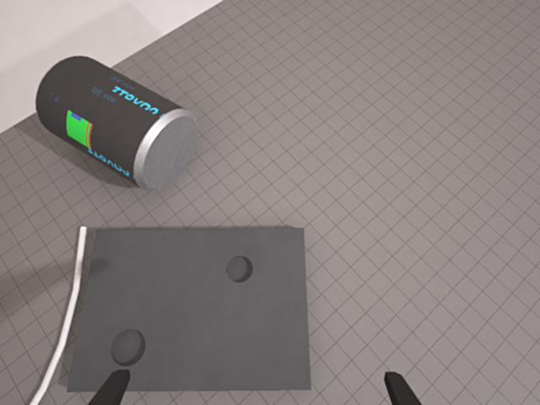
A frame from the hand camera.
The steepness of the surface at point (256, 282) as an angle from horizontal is 0°.
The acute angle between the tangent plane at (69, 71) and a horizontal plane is 8°.
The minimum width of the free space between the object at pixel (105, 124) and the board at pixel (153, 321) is 1.2 inches.
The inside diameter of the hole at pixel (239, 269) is 0.8 inches.
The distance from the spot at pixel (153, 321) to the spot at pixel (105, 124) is 5.9 inches.
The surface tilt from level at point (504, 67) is 0°.
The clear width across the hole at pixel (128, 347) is 1.0 inches.
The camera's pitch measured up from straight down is 21°.
